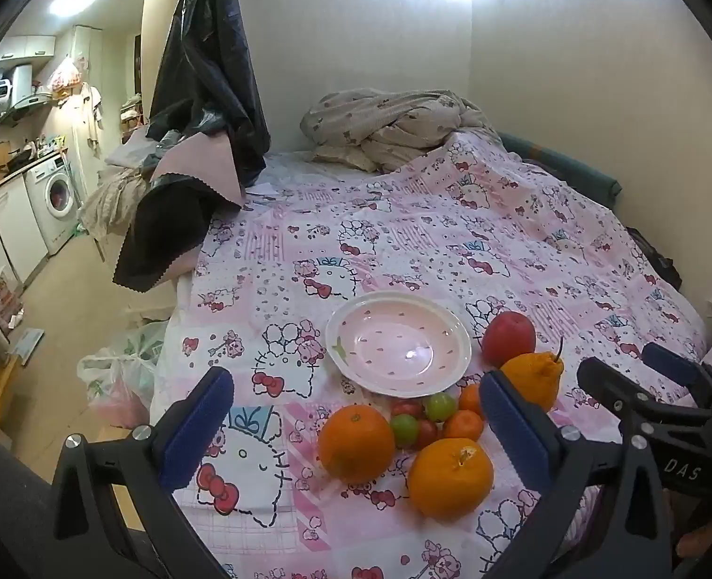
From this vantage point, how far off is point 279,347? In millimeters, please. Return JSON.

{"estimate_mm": 381}

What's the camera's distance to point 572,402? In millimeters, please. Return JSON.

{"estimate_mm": 299}

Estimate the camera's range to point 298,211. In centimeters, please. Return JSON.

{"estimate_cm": 71.2}

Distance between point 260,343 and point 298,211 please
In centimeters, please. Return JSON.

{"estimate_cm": 42.9}

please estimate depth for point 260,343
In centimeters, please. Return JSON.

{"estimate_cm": 38.4}

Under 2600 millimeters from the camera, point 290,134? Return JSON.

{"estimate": true}

